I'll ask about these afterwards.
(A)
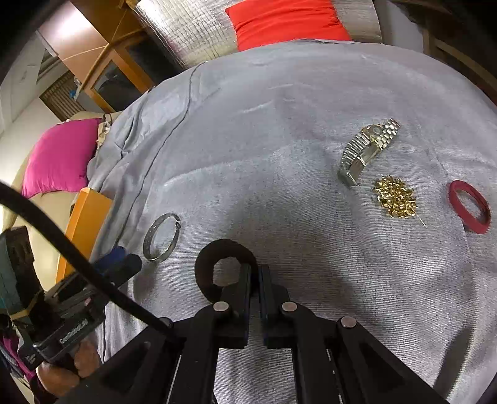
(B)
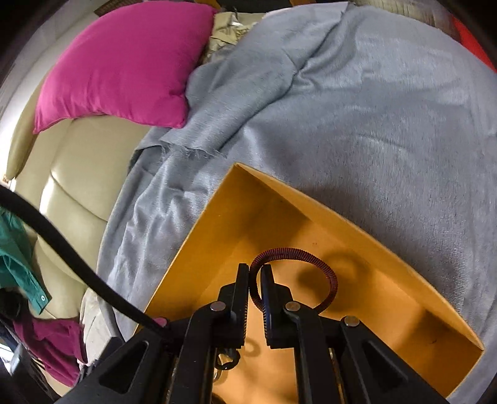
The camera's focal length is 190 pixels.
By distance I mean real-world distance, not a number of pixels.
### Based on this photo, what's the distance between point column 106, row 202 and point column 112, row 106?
About 7.5 inches.

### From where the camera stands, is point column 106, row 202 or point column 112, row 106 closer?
Point column 112, row 106.

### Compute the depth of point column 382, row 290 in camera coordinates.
About 4.1 inches.

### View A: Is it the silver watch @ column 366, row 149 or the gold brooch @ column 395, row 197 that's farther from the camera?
The silver watch.

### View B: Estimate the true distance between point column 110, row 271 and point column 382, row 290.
About 17.6 inches.

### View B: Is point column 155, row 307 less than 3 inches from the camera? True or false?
False.

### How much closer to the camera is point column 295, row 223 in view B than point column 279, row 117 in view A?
2.3 inches.

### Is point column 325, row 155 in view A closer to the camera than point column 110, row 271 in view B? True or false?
True.

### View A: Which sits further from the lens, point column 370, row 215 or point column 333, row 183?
Point column 333, row 183.

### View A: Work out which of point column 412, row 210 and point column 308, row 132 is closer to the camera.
Point column 412, row 210.

